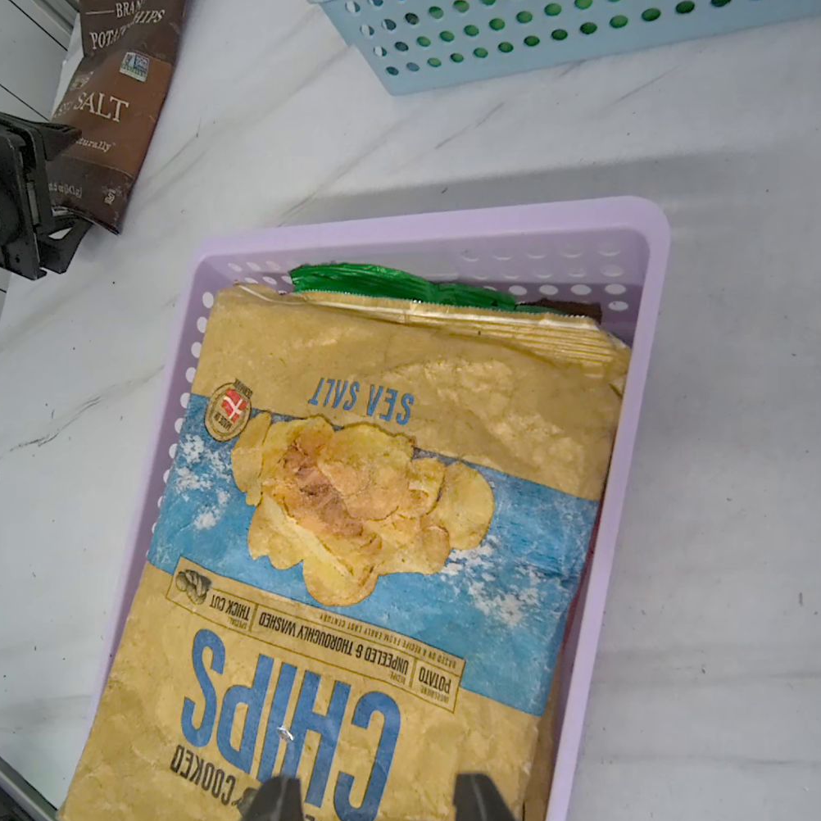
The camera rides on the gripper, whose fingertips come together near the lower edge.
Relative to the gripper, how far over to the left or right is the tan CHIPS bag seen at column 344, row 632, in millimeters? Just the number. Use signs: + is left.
+15
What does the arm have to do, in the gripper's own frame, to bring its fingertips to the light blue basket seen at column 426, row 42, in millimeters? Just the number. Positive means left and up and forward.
[-27, +165, +341]
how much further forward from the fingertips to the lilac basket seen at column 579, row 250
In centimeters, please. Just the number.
18.5
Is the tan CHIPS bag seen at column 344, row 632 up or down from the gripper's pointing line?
down
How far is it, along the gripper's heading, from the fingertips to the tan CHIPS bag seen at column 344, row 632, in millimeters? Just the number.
130
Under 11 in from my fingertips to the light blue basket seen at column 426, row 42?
no
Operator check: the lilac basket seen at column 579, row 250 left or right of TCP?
right
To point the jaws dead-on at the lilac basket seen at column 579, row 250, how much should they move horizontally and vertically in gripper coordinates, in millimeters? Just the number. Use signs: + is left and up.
[-83, +69]
